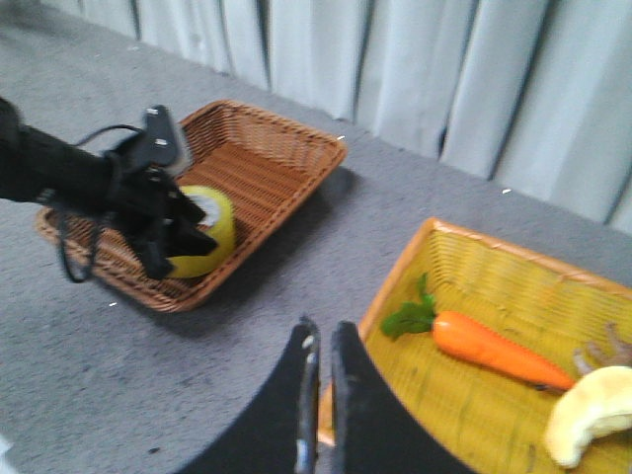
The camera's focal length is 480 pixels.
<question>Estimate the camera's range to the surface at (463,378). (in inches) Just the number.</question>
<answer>18.7</answer>
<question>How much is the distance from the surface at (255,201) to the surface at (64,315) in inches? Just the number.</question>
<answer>10.3</answer>
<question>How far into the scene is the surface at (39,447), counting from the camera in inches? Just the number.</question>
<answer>17.1</answer>
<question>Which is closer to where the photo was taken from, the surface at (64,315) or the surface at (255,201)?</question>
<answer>surface at (64,315)</answer>
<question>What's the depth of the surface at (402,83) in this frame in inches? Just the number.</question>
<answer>26.7</answer>
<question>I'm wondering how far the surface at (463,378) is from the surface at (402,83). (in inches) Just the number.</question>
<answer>15.9</answer>
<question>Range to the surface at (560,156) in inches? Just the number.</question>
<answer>24.9</answer>
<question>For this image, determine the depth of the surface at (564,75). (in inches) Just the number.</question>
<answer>22.8</answer>
